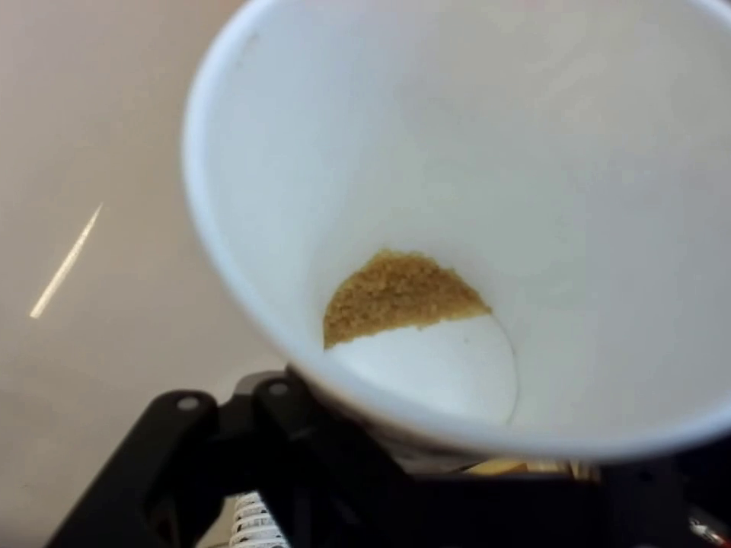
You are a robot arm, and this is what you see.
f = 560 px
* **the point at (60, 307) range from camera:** 42.8 centimeters
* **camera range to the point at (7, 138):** 31.3 centimeters
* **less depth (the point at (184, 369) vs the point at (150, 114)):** the point at (150, 114)
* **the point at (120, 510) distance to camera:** 8.0 centimeters
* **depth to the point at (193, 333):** 45.8 centimeters
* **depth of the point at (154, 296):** 42.1 centimeters
